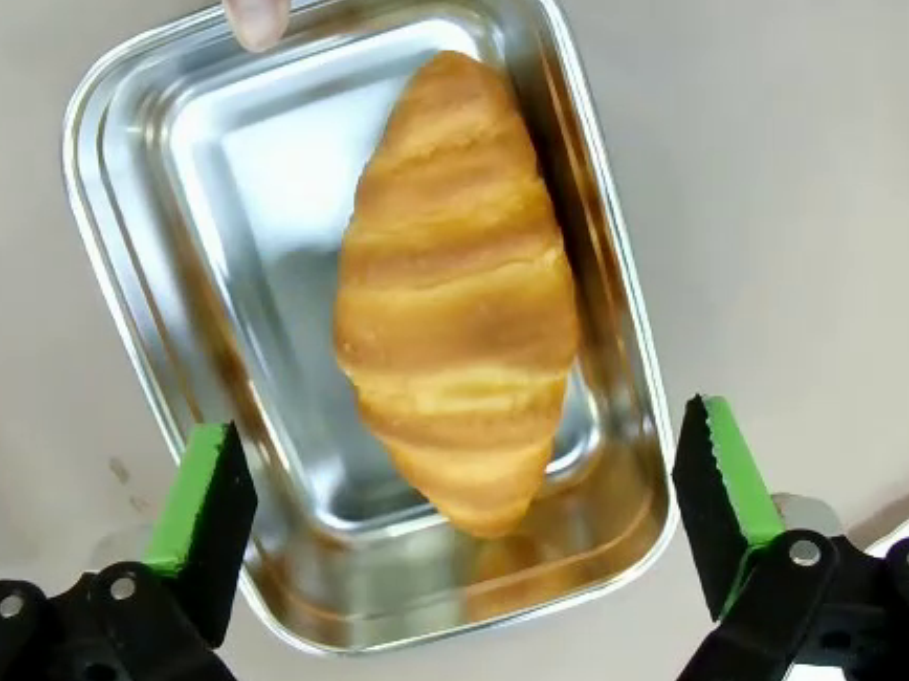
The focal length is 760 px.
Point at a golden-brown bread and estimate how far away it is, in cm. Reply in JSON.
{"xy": [457, 292], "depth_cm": 19.3}
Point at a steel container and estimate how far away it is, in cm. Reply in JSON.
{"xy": [153, 135], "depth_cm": 21.3}
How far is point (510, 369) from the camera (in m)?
0.194
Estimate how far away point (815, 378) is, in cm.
25.0
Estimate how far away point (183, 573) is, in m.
0.102
